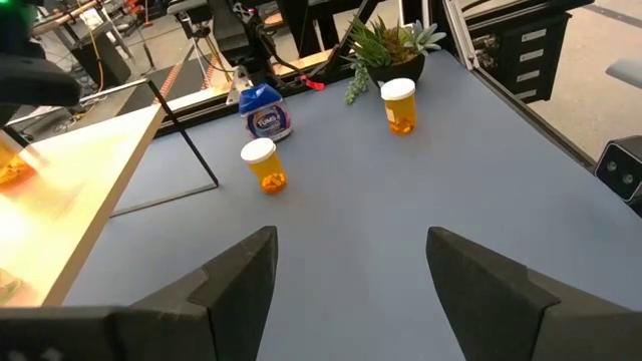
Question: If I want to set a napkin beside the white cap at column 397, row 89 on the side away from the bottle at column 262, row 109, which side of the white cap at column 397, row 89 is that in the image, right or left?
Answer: right

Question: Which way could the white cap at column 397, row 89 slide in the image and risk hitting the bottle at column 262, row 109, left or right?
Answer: left

